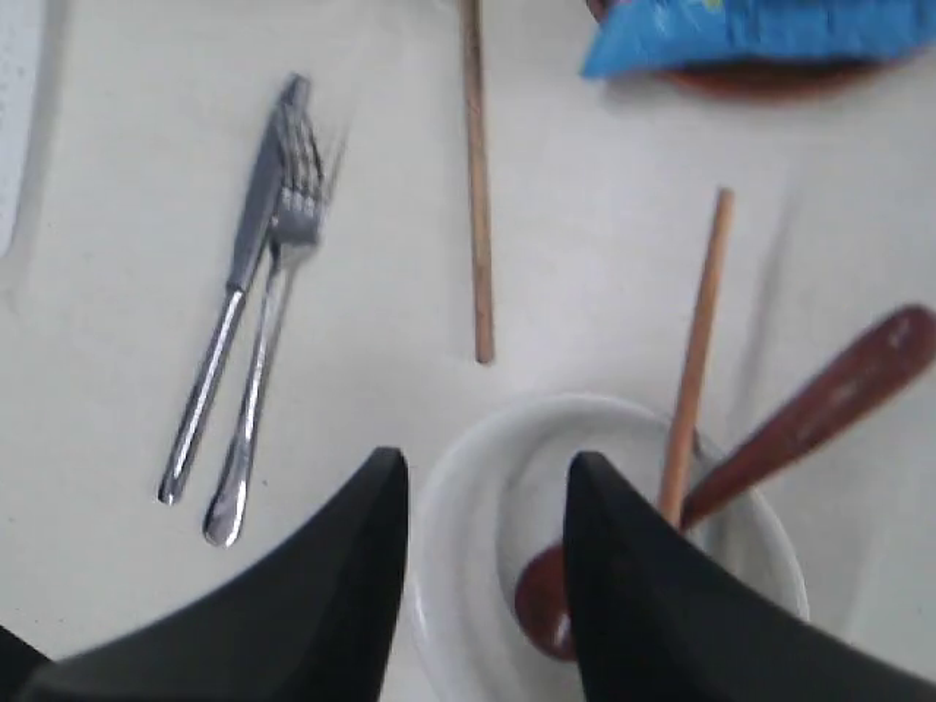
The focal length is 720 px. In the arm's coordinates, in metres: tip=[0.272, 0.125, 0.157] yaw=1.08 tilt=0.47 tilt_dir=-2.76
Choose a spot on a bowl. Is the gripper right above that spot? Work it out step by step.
Bowl: pixel (489, 511)
Where the gripper would land: (598, 409)
Offset right in the image ≈ -0.044 m
Offset up in the image ≈ -0.046 m
Image right, in the arm's axes = (cos(yaw), sin(yaw)) = (cos(1.08), sin(1.08)) = (0.471, 0.882)
Image up, in the arm's axes = (-sin(yaw), cos(yaw)) = (-0.882, 0.471)
Move = offset right × image right + offset up × image up = -0.044 × (0.471, 0.882) + (-0.046) × (-0.882, 0.471) = (0.020, -0.060) m
Goal = tip + move = (0.272, 0.125) + (0.020, -0.060) = (0.292, 0.065) m
Distance to move = √(0.020² + (-0.060)²) = 0.063 m
Lined up (within 0.02 m)? 0.063 ≥ 0.02, so no
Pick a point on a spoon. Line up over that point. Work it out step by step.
Spoon: pixel (895, 350)
Where the gripper would land: (598, 409)
Offset right in the image ≈ 0.074 m
Offset up in the image ≈ 0.026 m
Image right, in the arm's axes = (cos(yaw), sin(yaw)) = (cos(1.08), sin(1.08)) = (0.471, 0.882)
Image up, in the arm's axes = (-sin(yaw), cos(yaw)) = (-0.882, 0.471)
Move = offset right × image right + offset up × image up = 0.074 × (0.471, 0.882) + 0.026 × (-0.882, 0.471) = (0.012, 0.078) m
Goal = tip + move = (0.272, 0.125) + (0.012, 0.078) = (0.284, 0.203) m
Distance to move = √(0.012² + 0.078²) = 0.079 m
Already lined up (within 0.02 m)? 0.079 ≥ 0.02, so no
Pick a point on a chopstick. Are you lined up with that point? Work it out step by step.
Chopstick: pixel (674, 481)
Where the gripper would land: (598, 409)
Offset right in the image ≈ 0.025 m
Offset up in the image ≈ -0.016 m
Image right, in the arm's axes = (cos(yaw), sin(yaw)) = (cos(1.08), sin(1.08)) = (0.471, 0.882)
Image up, in the arm's axes = (-sin(yaw), cos(yaw)) = (-0.882, 0.471)
Move = offset right × image right + offset up × image up = 0.025 × (0.471, 0.882) + (-0.016) × (-0.882, 0.471) = (0.026, 0.015) m
Goal = tip + move = (0.272, 0.125) + (0.026, 0.015) = (0.298, 0.140) m
Distance to move = √(0.026² + 0.015²) = 0.030 m
Lined up (within 0.02 m)? 0.030 ≥ 0.02, so no
